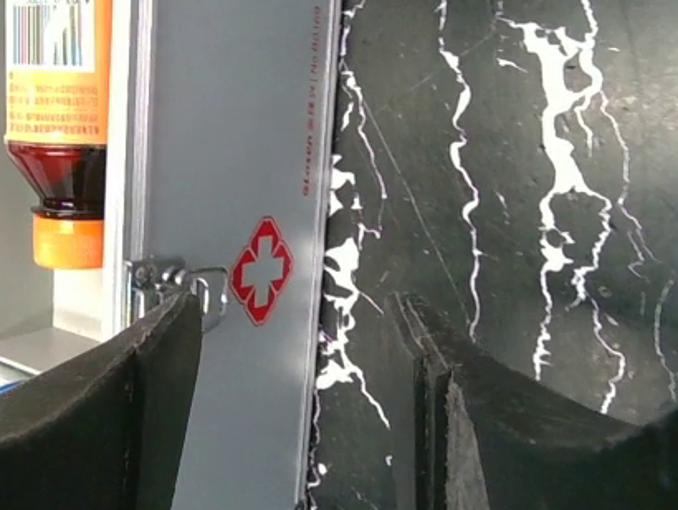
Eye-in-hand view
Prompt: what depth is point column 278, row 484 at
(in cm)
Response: 27.1 centimeters

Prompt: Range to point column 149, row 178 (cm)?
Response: 17.3 centimeters

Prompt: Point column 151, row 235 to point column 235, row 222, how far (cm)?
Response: 3.8 centimeters

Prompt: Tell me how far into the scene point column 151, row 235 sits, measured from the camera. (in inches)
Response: 7.0 inches

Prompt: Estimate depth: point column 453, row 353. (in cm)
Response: 10.4 centimeters

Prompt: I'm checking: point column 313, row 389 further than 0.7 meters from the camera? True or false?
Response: False

